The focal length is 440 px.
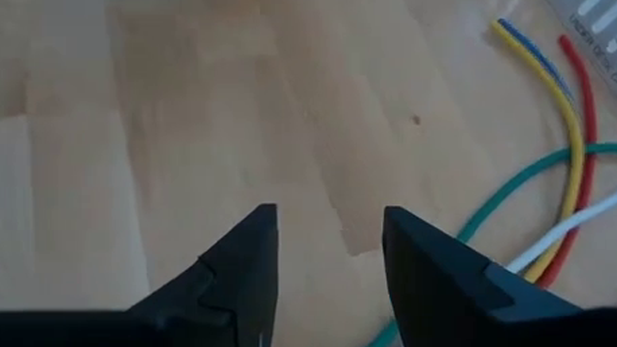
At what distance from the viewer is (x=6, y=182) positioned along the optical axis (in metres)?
0.196

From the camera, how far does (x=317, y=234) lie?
208 mm

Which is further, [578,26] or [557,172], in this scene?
[578,26]

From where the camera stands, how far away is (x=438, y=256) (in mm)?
78

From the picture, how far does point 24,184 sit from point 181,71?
0.308 feet

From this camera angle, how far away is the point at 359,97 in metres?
0.241

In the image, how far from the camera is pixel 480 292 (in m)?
0.066

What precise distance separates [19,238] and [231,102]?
0.116m

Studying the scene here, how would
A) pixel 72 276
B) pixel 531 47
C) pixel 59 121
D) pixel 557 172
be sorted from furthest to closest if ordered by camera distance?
pixel 531 47, pixel 557 172, pixel 59 121, pixel 72 276

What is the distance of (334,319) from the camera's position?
0.639 ft

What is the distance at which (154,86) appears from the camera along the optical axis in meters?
0.225

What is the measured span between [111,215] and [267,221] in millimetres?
131

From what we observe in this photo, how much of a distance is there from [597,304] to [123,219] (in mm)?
223

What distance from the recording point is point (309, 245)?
0.206 metres

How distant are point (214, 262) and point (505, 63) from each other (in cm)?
24.6

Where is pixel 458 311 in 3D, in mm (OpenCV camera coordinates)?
(22, 21, 68)

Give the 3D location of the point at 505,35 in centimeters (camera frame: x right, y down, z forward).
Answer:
(12.0, -8.4, 27.0)

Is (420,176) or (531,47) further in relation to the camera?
(531,47)

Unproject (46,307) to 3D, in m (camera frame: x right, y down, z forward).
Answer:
(-0.109, 0.056, 0.179)

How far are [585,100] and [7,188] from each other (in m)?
0.311

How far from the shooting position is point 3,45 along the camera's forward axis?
0.222 meters

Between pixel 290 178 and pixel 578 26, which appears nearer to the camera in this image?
pixel 290 178

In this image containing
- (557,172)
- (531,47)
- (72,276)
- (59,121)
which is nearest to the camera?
(72,276)
